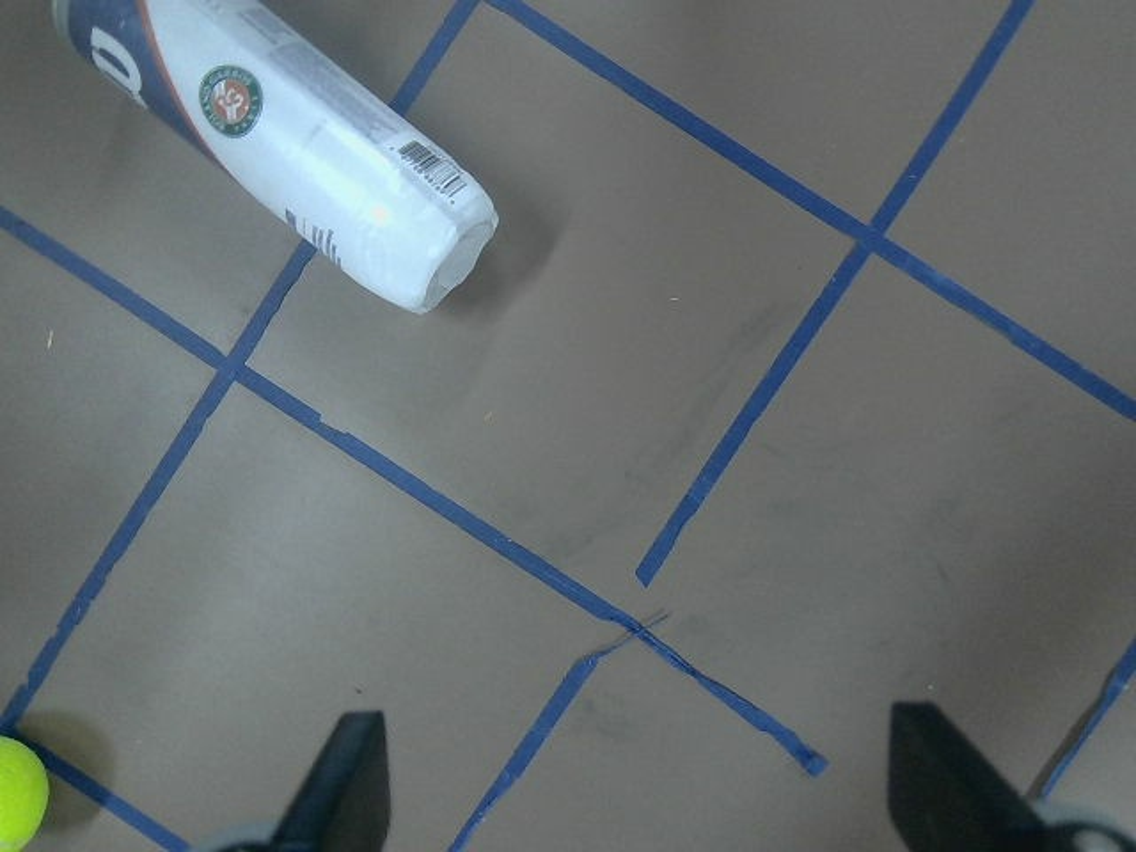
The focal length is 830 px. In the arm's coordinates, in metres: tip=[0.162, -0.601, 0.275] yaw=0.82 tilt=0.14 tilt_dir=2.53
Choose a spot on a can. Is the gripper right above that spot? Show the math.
Can: at (322, 151)
Where the gripper would land: (607, 549)
Error right in the picture ≈ -0.122 m
Error up in the picture ≈ 0.187 m
Picture right, in the arm's axes = (cos(yaw), sin(yaw)) = (cos(0.82), sin(0.82)) = (0.682, 0.731)
Picture up, in the arm's axes = (-sin(yaw), cos(yaw)) = (-0.731, 0.682)
Move = error right × picture right + error up × picture up = -0.122 × (0.682, 0.731) + 0.187 × (-0.731, 0.682) = (-0.220, 0.038) m
New position = tip + move = (0.162, -0.601) + (-0.220, 0.038) = (-0.058, -0.563) m
Distance to move = √((-0.220)² + 0.038²) = 0.223 m
Lined up (within 0.02 m)? 0.223 ≥ 0.02, so no
